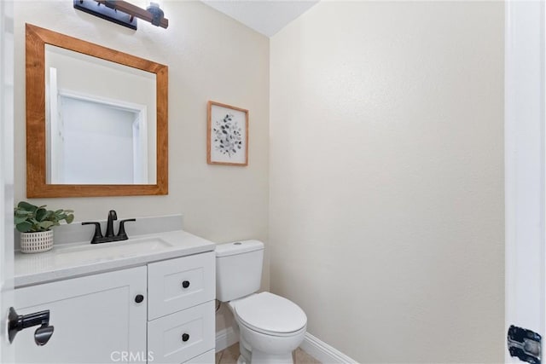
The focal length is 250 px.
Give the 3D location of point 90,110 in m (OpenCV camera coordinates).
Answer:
(-0.97, -0.38, 1.33)

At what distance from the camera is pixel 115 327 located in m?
1.00

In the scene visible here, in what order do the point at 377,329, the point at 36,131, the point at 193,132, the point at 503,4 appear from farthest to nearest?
the point at 193,132 > the point at 377,329 > the point at 36,131 > the point at 503,4

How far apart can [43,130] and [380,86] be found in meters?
1.73

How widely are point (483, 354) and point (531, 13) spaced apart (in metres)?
1.25

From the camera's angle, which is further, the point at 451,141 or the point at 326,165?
the point at 326,165

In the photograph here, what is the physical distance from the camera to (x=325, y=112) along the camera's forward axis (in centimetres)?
168

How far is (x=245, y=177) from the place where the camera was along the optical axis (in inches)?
77.9

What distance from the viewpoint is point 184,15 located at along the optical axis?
163 cm

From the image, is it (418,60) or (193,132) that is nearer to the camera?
(418,60)

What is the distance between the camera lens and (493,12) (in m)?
1.02

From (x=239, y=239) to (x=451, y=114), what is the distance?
1.52 meters

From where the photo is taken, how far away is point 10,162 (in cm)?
50

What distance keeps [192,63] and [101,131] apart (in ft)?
2.36

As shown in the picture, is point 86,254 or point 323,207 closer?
point 86,254

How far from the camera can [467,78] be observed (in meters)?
1.09

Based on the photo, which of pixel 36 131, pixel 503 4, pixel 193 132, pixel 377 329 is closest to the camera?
pixel 503 4

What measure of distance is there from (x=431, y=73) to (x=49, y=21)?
6.11 ft

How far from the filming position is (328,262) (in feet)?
5.49

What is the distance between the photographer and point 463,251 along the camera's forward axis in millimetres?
1107

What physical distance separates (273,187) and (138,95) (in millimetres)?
1152

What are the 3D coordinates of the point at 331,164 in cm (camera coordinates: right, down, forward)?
(38, -11, 165)

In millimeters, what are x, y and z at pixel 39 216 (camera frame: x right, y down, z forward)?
(-1042, 152, 1119)
